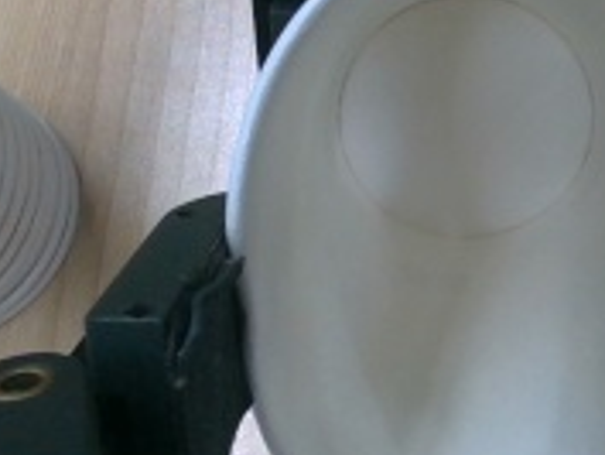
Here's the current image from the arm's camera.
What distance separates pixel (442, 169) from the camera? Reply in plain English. About 11.2 centimetres.
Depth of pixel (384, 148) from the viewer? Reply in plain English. About 11.1 centimetres.
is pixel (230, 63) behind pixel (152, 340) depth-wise yes
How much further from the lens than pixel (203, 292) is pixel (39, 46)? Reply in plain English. Pixel (39, 46) sits 15.4 centimetres further back.
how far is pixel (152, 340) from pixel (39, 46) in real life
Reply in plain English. About 18.7 centimetres apart.
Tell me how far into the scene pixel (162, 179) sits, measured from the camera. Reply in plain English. It's 21.9 centimetres away.
